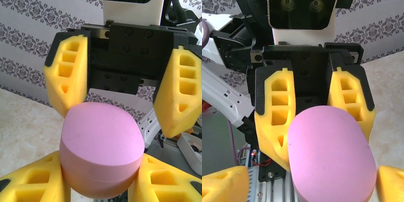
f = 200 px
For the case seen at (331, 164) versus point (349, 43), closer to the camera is the case seen at (331, 164).
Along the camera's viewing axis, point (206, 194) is 7.0cm out.
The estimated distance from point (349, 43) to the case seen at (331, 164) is 12.4cm.
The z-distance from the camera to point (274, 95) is 12.8cm.
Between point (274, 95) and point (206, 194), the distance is 7.1cm.
